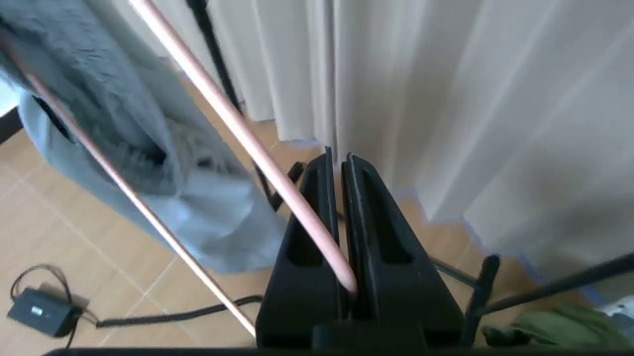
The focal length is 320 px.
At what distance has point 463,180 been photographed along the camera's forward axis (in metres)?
0.898

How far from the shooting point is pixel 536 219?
855 millimetres

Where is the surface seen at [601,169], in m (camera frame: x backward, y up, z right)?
(-0.646, 0.021, 0.584)

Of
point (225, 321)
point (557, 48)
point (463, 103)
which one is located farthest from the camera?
point (225, 321)

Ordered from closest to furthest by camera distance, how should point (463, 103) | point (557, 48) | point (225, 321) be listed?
point (557, 48) < point (463, 103) < point (225, 321)

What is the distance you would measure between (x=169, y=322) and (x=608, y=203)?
1.223 m

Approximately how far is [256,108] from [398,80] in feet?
1.856

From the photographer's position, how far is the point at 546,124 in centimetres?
61.0

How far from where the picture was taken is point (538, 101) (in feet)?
1.954

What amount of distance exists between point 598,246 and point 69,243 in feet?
5.338

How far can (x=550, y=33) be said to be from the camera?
1.693 ft

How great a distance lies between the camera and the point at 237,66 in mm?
965

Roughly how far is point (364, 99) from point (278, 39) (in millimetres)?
252

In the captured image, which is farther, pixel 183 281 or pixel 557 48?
pixel 183 281

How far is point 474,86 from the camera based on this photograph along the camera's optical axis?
647 millimetres

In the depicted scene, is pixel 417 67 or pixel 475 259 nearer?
pixel 417 67

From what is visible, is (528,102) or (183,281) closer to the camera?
(528,102)

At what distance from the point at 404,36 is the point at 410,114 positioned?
202mm

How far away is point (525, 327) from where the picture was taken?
1.786 feet

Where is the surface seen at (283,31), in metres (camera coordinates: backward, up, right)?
(-0.732, 0.340, -0.071)

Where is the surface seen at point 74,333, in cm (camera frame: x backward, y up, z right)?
(-102.1, -49.4, -77.0)

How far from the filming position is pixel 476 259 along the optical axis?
1.004 meters

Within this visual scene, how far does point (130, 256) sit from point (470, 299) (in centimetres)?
112.4
